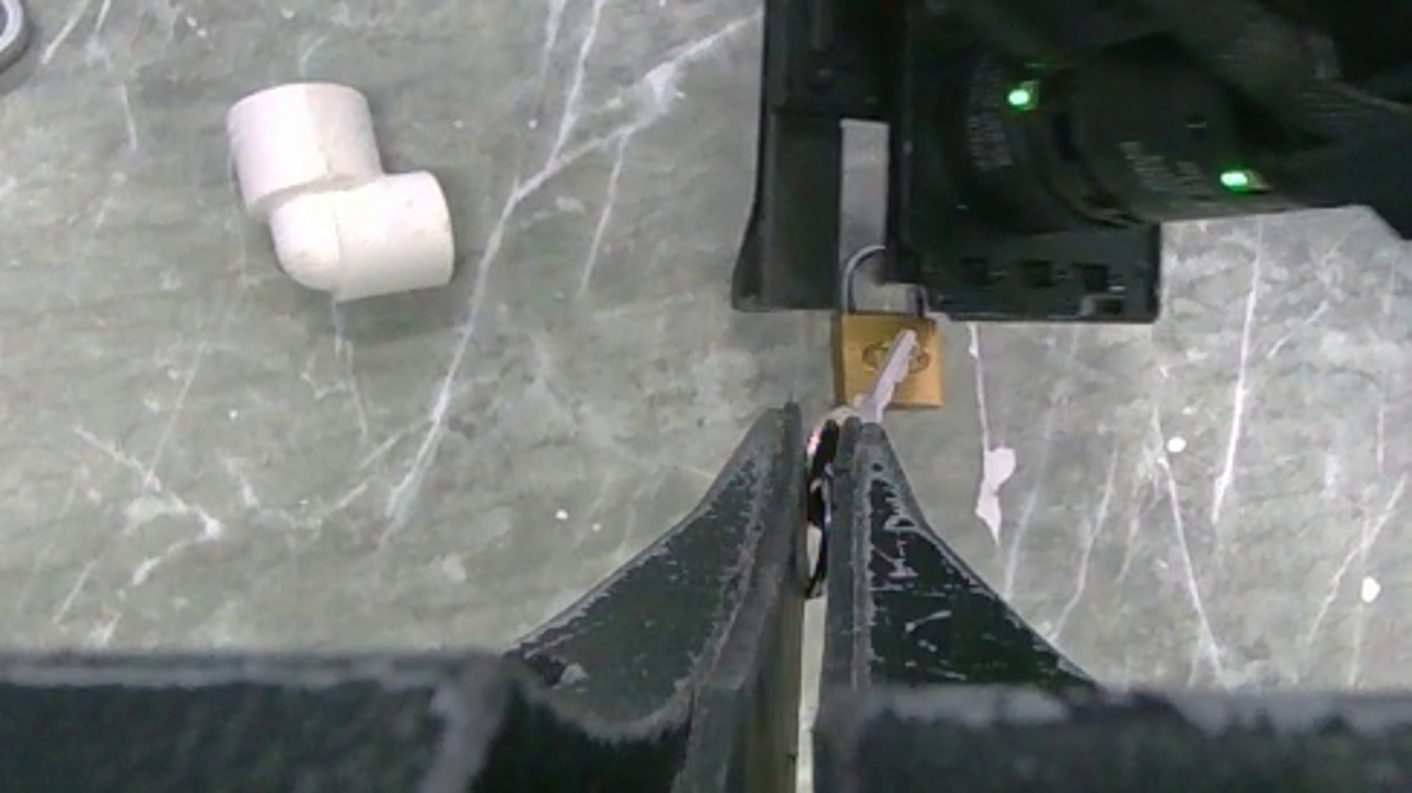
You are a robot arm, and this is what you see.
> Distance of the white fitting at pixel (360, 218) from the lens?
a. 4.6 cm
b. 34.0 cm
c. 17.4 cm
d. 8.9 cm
b.
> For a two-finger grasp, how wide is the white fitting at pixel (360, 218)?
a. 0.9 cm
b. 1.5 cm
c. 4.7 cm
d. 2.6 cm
c.
